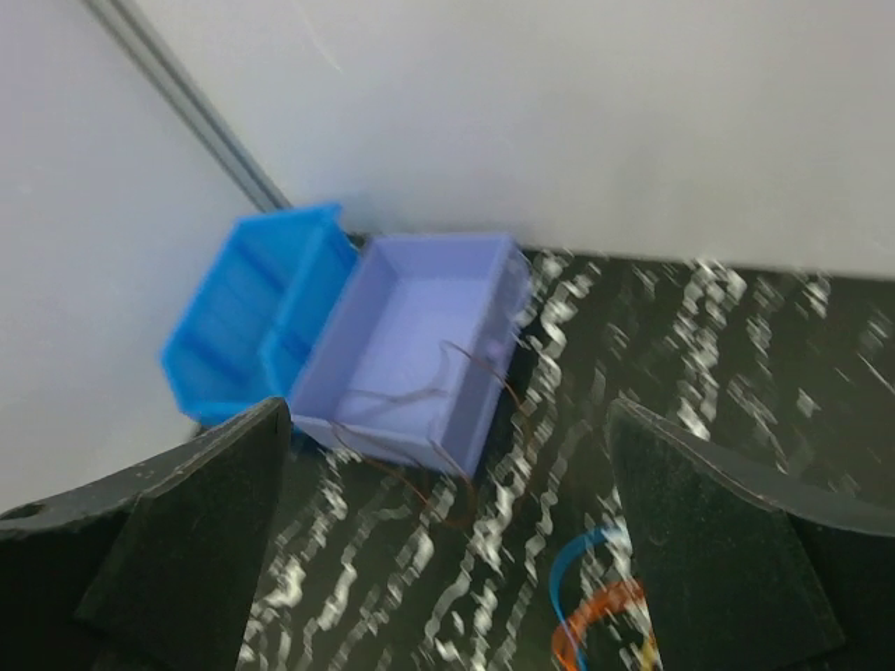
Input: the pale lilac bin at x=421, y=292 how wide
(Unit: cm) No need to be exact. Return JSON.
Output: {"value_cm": 18}
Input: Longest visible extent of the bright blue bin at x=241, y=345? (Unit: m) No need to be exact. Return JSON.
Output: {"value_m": 0.27}
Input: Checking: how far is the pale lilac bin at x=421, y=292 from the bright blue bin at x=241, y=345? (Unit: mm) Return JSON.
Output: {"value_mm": 225}
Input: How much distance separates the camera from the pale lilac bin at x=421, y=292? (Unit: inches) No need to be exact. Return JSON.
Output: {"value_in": 25}
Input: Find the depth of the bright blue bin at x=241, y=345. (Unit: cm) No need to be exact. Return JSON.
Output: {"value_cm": 65}
